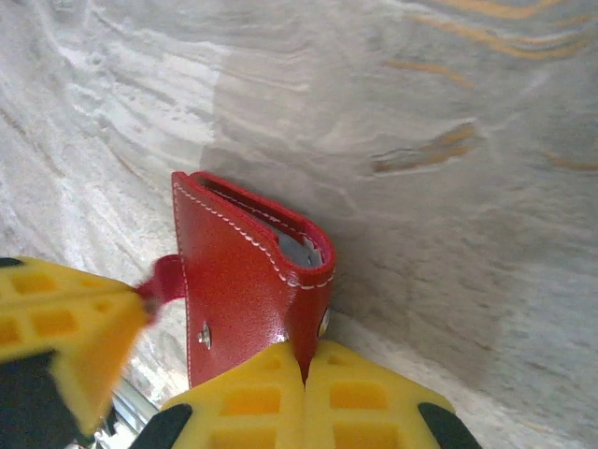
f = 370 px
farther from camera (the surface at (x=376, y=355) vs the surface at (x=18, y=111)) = The surface at (x=18, y=111).
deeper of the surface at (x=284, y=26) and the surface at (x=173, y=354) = The surface at (x=173, y=354).
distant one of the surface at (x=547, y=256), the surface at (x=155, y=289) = The surface at (x=155, y=289).
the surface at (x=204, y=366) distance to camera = 14.4 centimeters.
